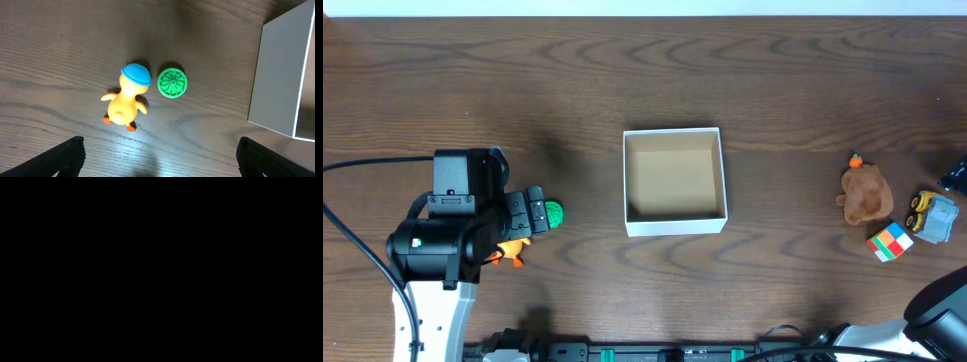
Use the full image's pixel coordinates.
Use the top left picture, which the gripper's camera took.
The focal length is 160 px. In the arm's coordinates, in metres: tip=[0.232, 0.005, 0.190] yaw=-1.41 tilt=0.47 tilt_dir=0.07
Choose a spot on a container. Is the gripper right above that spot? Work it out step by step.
Container: at (278, 74)
Going straight down, the gripper lands at: (152, 108)
Error right in the image ≈ 0.191 m
Error up in the image ≈ 0.060 m
Image right, in the arm's axes = (cos(yaw), sin(yaw)) = (cos(-1.41), sin(-1.41)) = (0.160, -0.987)
Image up, in the arm's axes = (-sin(yaw), cos(yaw)) = (0.987, 0.160)
Move = error right * image right + error up * image up = 0.191 * (0.160, -0.987) + 0.060 * (0.987, 0.160) = (0.090, -0.179) m
Target = tip + move = (0.232, 0.005) + (0.090, -0.179) = (0.322, -0.174) m
Distance to move = sqrt(0.090^2 + (-0.179)^2) = 0.200 m
Lined up (within 0.02 m)? 0.200 >= 0.02, so no
